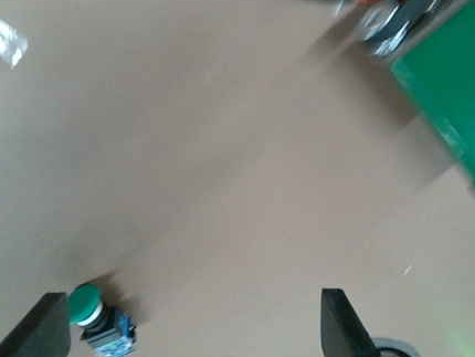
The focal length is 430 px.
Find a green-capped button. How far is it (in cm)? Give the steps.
Location: (84, 298)
Edges: (82, 285), (86, 318)
Size in pixels = √((86 − 82)² + (318 − 285)²) = 33 px
Actual size ≈ 3.2 cm
Depth = focal length × actual size / size in pixels = 430 × 3.2 / 33 = 41.7 cm
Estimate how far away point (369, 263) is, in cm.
44.3
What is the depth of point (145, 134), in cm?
34.8
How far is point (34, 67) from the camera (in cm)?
31.3
